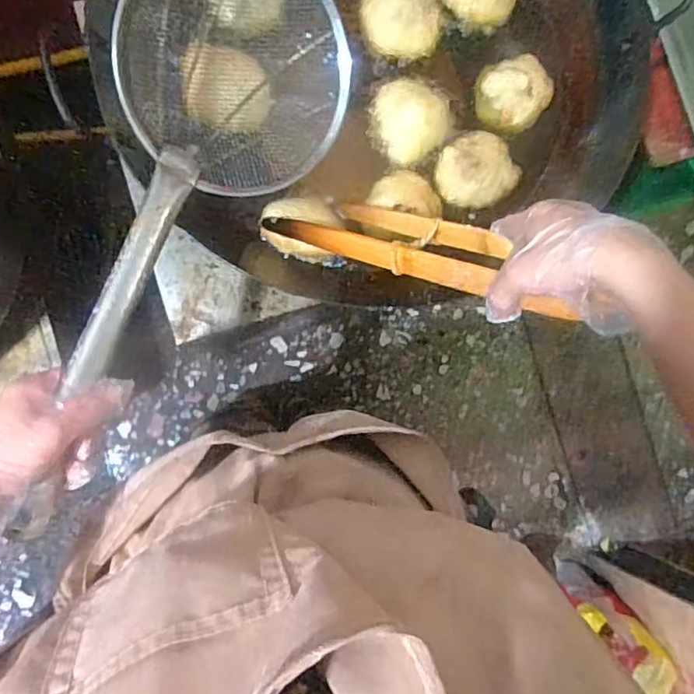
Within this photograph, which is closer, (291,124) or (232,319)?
(291,124)

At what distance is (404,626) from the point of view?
242 mm

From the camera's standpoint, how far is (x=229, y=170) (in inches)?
22.30

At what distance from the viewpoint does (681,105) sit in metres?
0.826

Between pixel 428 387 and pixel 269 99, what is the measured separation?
3.099 ft

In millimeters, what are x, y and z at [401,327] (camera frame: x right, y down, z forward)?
(129, -47, 1420)

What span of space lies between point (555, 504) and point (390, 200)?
1.113m

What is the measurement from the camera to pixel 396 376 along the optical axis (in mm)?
1423

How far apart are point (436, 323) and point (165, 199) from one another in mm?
993

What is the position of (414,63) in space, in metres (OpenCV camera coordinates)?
(0.074, -0.310, 0.650)

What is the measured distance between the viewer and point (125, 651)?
0.745 ft

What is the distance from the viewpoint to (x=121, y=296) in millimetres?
474

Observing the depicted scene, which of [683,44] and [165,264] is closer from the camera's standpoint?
[165,264]

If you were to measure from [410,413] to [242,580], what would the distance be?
119.1cm

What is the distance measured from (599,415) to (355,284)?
2.237 ft

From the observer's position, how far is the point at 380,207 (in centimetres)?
60.6

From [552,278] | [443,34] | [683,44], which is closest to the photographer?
[552,278]

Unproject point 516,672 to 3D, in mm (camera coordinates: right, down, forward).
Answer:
(62, 119, 218)

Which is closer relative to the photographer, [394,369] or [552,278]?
[552,278]

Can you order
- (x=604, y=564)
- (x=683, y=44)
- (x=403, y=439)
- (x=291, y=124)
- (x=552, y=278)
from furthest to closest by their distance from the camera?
(x=604, y=564) > (x=683, y=44) > (x=291, y=124) > (x=403, y=439) > (x=552, y=278)

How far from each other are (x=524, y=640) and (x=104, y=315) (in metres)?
0.373

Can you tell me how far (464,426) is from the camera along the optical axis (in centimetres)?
143.4

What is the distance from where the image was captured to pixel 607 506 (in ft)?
4.817
